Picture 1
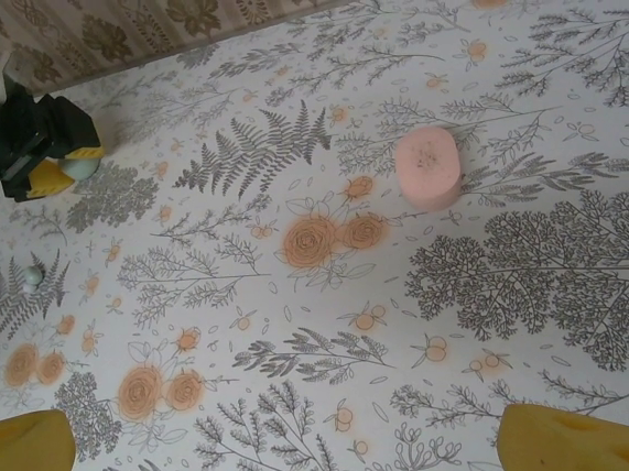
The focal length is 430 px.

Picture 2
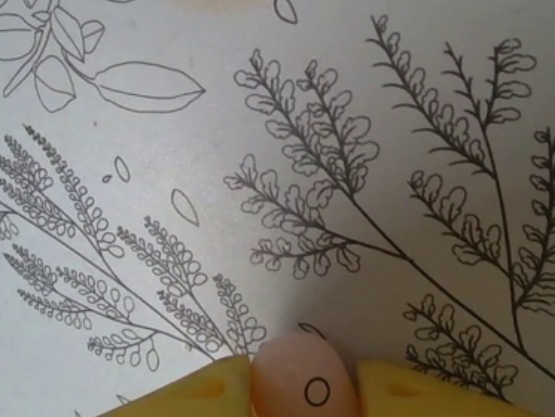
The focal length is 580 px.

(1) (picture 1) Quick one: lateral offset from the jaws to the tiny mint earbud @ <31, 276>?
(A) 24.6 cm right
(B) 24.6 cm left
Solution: (B) 24.6 cm left
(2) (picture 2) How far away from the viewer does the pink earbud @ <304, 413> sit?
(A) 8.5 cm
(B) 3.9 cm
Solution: (A) 8.5 cm
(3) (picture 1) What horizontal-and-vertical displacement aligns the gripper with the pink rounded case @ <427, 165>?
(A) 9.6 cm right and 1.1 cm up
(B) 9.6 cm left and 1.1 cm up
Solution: (A) 9.6 cm right and 1.1 cm up
